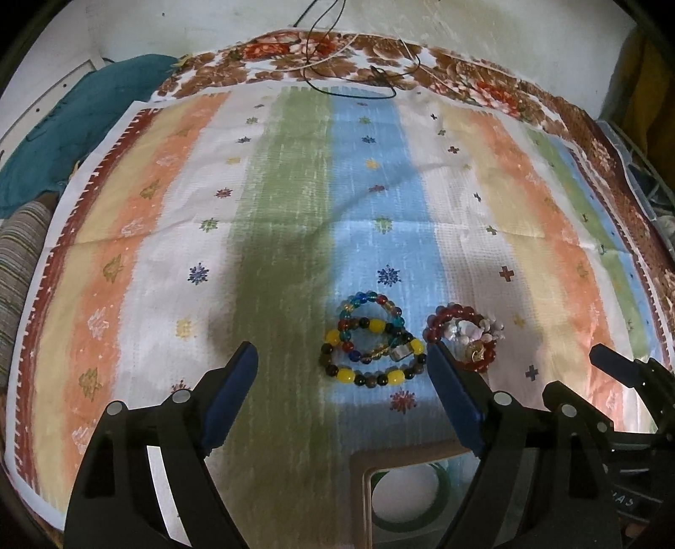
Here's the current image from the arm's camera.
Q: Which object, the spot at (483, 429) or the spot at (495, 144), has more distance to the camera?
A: It would be the spot at (495, 144).
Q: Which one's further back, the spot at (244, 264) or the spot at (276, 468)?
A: The spot at (244, 264) sits farther back.
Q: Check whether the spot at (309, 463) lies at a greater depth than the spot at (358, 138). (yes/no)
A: no
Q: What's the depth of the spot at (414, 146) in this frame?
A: It's about 35.4 cm away.
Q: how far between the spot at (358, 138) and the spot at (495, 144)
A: 29.3 cm or so.
